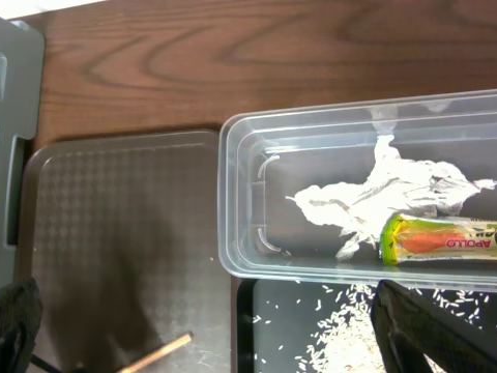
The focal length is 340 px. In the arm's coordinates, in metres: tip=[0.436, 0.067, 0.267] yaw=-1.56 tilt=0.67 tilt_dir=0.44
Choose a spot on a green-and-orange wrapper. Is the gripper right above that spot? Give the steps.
Green-and-orange wrapper: pixel (419, 238)
Where the gripper would land: (274, 267)
Gap right in the picture ≈ 0.117 m
Gap up in the picture ≈ 0.022 m
Picture right, in the arm's axes = (cos(yaw), sin(yaw)) = (cos(-1.56), sin(-1.56)) = (0.011, -1.000)
Picture up, in the arm's axes = (-sin(yaw), cos(yaw)) = (1.000, 0.011)
Move = gap right × picture right + gap up × picture up = 0.117 × (0.011, -1.000) + 0.022 × (1.000, 0.011) = (0.023, -0.117) m
Goal = tip + move = (0.436, 0.067) + (0.023, -0.117) = (0.459, -0.050) m
Distance to move = √(0.023² + (-0.117)²) = 0.119 m
Lined up (within 0.02 m)? 0.119 ≥ 0.02, so no
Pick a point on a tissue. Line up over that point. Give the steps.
Tissue: pixel (417, 188)
Where the gripper would land: (274, 267)
Gap right in the picture ≈ 0.121 m
Gap up in the picture ≈ 0.067 m
Picture right, in the arm's axes = (cos(yaw), sin(yaw)) = (cos(-1.56), sin(-1.56)) = (0.011, -1.000)
Picture up, in the arm's axes = (-sin(yaw), cos(yaw)) = (1.000, 0.011)
Move = gap right × picture right + gap up × picture up = 0.121 × (0.011, -1.000) + 0.067 × (1.000, 0.011) = (0.068, -0.120) m
Goal = tip + move = (0.436, 0.067) + (0.068, -0.120) = (0.504, -0.053) m
Distance to move = √(0.068² + (-0.120)²) = 0.138 m
Already lined up (within 0.02 m)? 0.138 ≥ 0.02, so no
